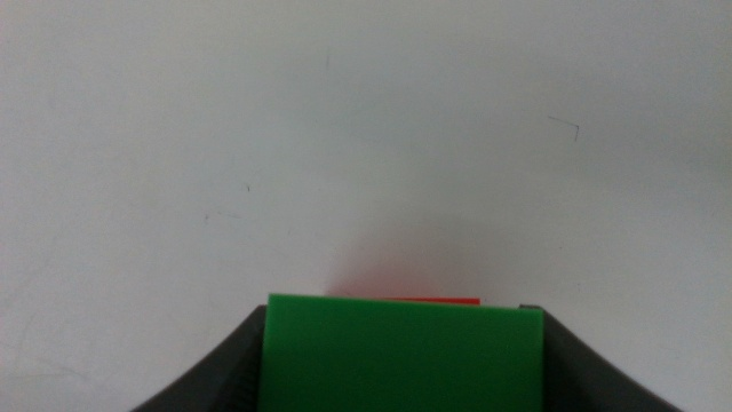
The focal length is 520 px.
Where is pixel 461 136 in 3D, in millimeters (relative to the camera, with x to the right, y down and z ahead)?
(44, -30, 220)

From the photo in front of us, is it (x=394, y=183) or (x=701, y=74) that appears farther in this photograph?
(x=701, y=74)

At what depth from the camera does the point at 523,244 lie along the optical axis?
21.2 centimetres

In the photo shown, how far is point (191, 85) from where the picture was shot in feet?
0.70

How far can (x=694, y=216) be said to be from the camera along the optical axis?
0.727 feet

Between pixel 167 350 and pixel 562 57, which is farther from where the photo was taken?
pixel 562 57

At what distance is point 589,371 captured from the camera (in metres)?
0.09

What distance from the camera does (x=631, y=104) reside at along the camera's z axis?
0.23 metres

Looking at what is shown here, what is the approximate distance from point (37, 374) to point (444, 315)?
161mm

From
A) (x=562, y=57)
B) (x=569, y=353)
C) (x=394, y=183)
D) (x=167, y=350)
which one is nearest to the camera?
(x=569, y=353)

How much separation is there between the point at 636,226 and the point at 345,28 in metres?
0.15

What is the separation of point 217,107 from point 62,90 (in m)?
0.06

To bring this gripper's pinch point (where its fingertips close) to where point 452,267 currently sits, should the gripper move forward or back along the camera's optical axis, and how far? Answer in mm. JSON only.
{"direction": "forward", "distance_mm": 88}

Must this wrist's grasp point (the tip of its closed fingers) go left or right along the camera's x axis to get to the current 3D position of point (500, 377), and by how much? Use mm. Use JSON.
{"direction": "right", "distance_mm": 19}

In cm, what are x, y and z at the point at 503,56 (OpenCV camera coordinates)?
(6.4, -6.7, 23.0)

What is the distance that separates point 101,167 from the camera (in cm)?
20.2

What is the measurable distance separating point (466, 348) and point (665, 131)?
186mm

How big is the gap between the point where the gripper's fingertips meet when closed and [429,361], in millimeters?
24

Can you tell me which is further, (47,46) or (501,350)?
(47,46)

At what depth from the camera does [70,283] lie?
19.2cm

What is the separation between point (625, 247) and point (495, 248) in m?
0.06

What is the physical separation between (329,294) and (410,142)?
7.1cm

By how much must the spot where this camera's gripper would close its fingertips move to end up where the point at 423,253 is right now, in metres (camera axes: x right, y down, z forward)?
(0.019, -0.014, 0.088)

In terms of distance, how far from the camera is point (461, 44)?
0.23 m

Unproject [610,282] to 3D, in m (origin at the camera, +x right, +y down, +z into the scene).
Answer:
(0.103, 0.030, 0.212)

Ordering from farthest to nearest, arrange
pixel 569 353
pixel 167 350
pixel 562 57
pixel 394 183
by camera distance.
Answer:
1. pixel 562 57
2. pixel 394 183
3. pixel 167 350
4. pixel 569 353

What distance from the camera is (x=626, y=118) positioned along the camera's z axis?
0.23 m
